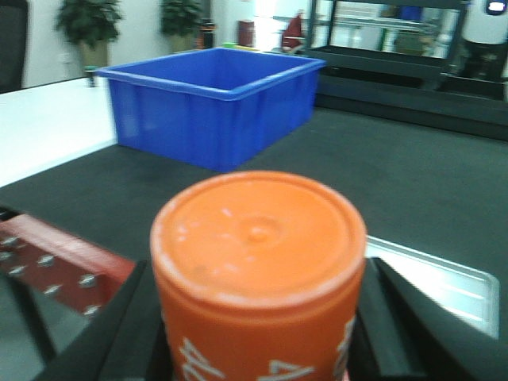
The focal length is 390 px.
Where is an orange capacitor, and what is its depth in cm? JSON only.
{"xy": [258, 239], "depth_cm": 8.3}
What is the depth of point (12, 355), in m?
1.188
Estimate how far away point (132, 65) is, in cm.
86.7
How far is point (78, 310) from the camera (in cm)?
49.7
